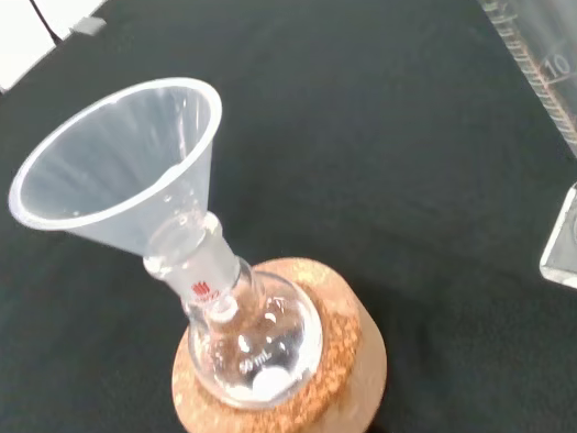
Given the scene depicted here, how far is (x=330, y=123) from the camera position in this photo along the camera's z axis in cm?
37.2

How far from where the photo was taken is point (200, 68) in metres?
0.48

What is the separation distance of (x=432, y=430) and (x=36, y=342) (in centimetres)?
22.3

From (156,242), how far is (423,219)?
140mm

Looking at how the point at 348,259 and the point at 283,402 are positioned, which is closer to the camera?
the point at 283,402

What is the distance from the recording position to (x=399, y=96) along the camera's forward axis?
14.20 inches

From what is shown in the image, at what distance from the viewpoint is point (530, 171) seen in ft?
0.94

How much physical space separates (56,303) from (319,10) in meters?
0.25

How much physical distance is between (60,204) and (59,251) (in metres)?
0.22

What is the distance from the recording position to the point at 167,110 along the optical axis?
0.21 meters

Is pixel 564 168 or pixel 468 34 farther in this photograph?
pixel 468 34

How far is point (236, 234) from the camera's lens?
347 mm

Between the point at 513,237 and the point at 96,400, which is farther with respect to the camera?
the point at 96,400

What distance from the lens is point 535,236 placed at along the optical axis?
26.6 centimetres

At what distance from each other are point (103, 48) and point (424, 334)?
41.9 cm

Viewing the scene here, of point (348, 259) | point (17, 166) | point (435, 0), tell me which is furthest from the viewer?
point (17, 166)

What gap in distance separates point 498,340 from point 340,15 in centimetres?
26.8

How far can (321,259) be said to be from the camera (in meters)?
0.31

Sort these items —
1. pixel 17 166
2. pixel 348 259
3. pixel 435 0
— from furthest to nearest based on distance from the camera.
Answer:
pixel 17 166, pixel 435 0, pixel 348 259

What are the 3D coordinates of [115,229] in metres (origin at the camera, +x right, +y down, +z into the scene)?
(-0.048, 0.004, 0.189)

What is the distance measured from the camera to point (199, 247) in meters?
0.21

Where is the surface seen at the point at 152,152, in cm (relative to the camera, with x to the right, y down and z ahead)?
(-4.3, -2.0, 21.4)

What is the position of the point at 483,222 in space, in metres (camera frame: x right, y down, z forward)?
(0.082, 0.003, 0.282)
